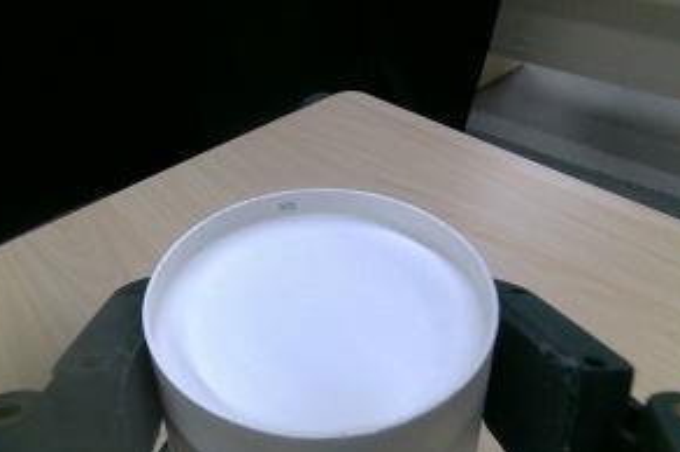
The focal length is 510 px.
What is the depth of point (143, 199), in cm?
46.2
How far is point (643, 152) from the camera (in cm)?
151.8
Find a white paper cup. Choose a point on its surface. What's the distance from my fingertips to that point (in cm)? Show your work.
Where the fingertips would meet: pixel (311, 308), depth ≈ 11.2 cm
White paper cup: pixel (322, 306), depth ≈ 8.1 cm
Ahead = object depth − fingertip depth = 8.1 − 11.2 = -3.1 cm
Right of the fingertips ≈ -0.1 cm
Down from the fingertips ≈ -0.2 cm
Distance = √(ahead² + right² + down²) = √((-3.1)² + (-0.1)² + (-0.2)²) = 3.1 cm
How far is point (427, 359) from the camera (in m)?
0.073
